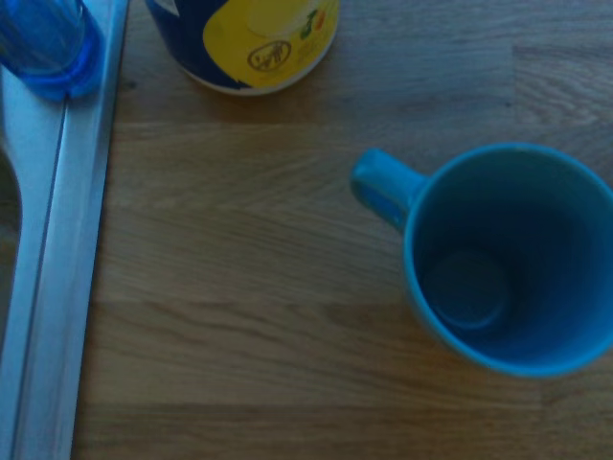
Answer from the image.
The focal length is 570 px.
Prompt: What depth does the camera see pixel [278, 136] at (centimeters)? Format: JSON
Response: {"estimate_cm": 32.8}

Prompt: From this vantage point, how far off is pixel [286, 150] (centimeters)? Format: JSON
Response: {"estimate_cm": 32.6}

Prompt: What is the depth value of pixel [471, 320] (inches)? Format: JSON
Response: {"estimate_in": 11.7}

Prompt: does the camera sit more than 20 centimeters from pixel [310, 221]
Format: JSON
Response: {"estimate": true}

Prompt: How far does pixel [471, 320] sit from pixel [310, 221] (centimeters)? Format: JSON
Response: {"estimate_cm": 9.9}

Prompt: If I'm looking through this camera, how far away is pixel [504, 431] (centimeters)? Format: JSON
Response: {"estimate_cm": 28.9}

